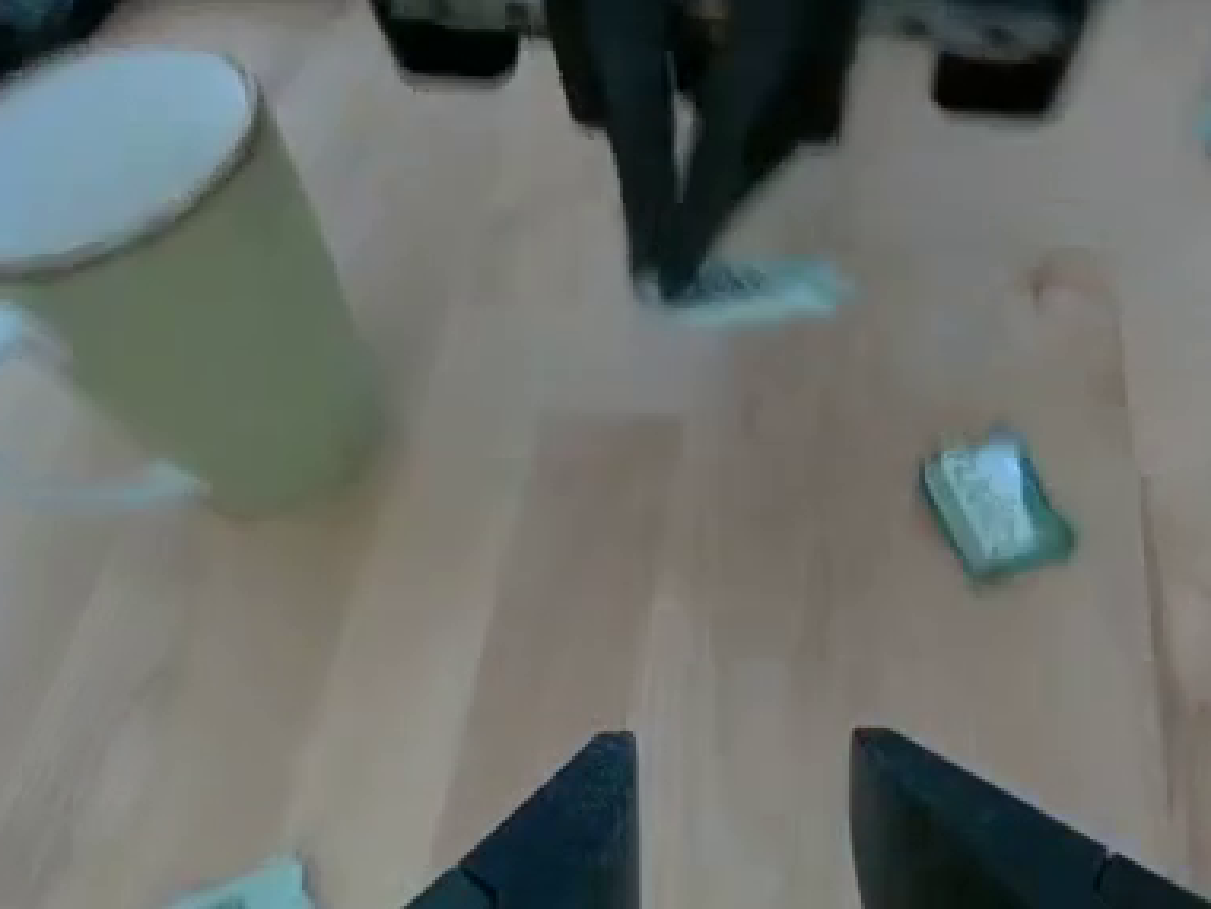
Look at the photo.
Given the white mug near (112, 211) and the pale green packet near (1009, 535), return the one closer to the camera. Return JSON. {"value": "white mug"}
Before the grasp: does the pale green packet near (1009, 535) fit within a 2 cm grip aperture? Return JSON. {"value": false}
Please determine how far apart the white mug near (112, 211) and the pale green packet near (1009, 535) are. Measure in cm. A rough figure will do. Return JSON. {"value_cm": 25}
